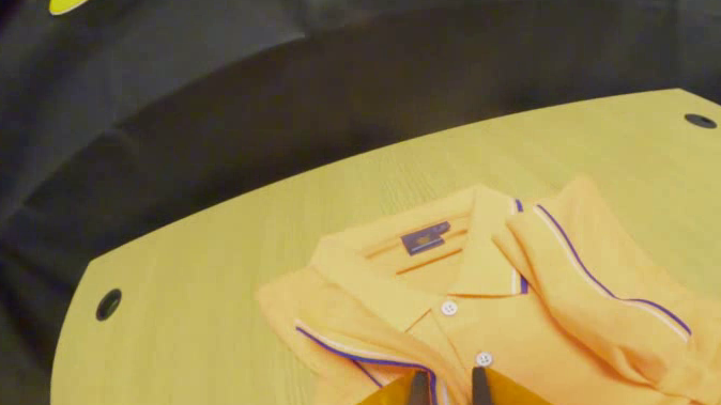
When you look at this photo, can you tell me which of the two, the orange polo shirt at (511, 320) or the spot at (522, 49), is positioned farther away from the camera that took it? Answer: spot at (522, 49)
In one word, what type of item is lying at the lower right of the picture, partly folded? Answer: Shirt
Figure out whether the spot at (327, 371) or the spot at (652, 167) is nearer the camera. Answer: spot at (327, 371)
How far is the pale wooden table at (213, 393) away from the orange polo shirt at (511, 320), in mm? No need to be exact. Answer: 209
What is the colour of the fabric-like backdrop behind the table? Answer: Black or very dark grey
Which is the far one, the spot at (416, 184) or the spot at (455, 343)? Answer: spot at (416, 184)
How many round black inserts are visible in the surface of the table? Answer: There are two round black inserts visible.
